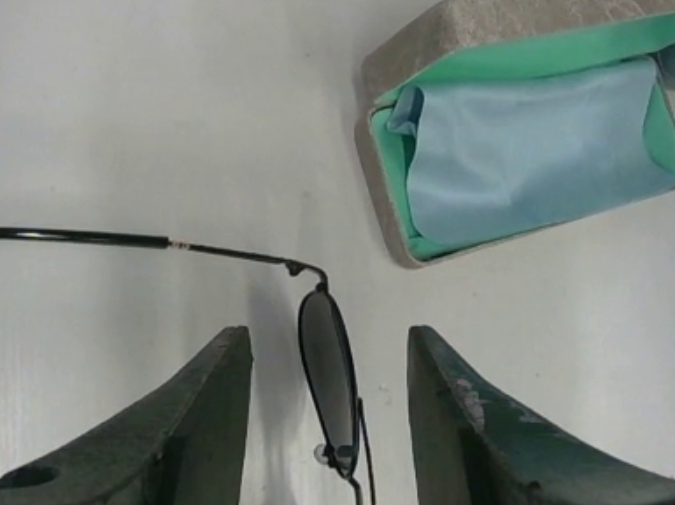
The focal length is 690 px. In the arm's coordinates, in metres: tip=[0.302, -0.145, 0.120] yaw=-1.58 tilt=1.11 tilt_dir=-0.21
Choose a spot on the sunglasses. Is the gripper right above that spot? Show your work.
Sunglasses: pixel (330, 360)
Where the gripper would land: (220, 358)
Error right in the picture ≈ 0.027 m
Error up in the picture ≈ -0.002 m
Picture right, in the arm's axes = (cos(yaw), sin(yaw)) = (cos(-1.58), sin(-1.58)) = (-0.009, -1.000)
Picture up, in the arm's axes = (-sin(yaw), cos(yaw)) = (1.000, -0.009)
Move = error right * picture right + error up * picture up = 0.027 * (-0.009, -1.000) + (-0.002) * (1.000, -0.009) = (-0.002, -0.027) m
Target = tip + move = (0.302, -0.145) + (-0.002, -0.027) = (0.300, -0.172) m
Length of the move = sqrt((-0.002)^2 + (-0.027)^2) = 0.027 m
Lined up (within 0.02 m)? 0.027 >= 0.02, so no
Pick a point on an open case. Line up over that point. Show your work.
Open case: pixel (537, 149)
Where the gripper would land: (220, 358)
Error right in the picture ≈ 0.135 m
Error up in the picture ≈ 0.090 m
Picture right, in the arm's axes = (cos(yaw), sin(yaw)) = (cos(-1.58), sin(-1.58)) = (-0.009, -1.000)
Picture up, in the arm's axes = (-sin(yaw), cos(yaw)) = (1.000, -0.009)
Move = error right * picture right + error up * picture up = 0.135 * (-0.009, -1.000) + 0.090 * (1.000, -0.009) = (0.089, -0.136) m
Target = tip + move = (0.302, -0.145) + (0.089, -0.136) = (0.391, -0.281) m
Length of the move = sqrt(0.089^2 + (-0.136)^2) = 0.163 m
Already lined up (within 0.02 m)? 0.163 >= 0.02, so no
